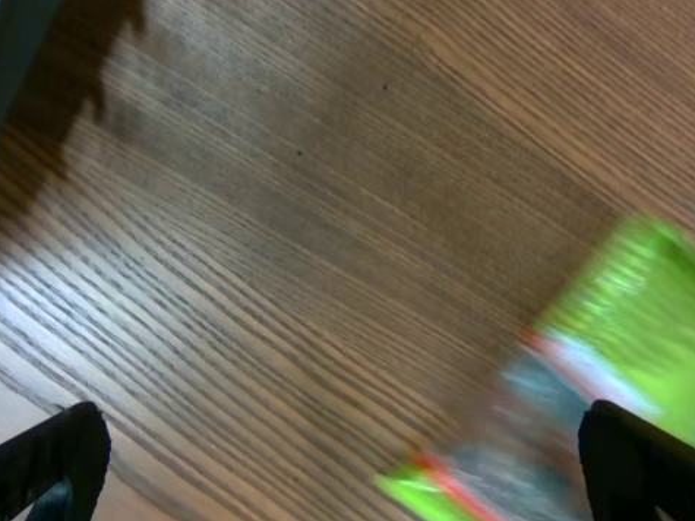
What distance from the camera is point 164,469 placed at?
0.772ft

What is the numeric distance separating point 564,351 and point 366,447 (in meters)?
0.103

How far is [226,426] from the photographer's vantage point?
0.755 ft

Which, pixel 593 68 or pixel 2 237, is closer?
pixel 593 68

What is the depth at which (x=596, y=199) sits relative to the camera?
0.205 metres

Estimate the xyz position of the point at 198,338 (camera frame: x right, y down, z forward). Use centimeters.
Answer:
(-7.0, 3.7, 22.3)

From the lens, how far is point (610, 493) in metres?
0.084

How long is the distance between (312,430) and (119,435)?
96 millimetres

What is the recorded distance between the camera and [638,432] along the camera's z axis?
7.6 centimetres

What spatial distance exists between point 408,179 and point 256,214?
0.069 meters

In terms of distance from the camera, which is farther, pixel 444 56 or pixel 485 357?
pixel 485 357

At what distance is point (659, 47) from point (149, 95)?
0.705 ft

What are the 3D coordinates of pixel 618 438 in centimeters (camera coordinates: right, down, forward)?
(4.7, 3.1, 8.2)

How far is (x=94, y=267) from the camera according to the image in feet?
0.718

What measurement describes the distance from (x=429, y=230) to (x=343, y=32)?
91 millimetres

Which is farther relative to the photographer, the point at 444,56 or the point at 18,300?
the point at 18,300

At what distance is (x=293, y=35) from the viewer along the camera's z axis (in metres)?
0.198

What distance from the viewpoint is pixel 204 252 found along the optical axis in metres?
0.216

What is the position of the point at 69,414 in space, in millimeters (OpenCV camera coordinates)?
(-51, 28, 86)

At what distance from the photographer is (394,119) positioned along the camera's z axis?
20.2 cm

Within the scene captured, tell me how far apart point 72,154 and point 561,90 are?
0.702 feet
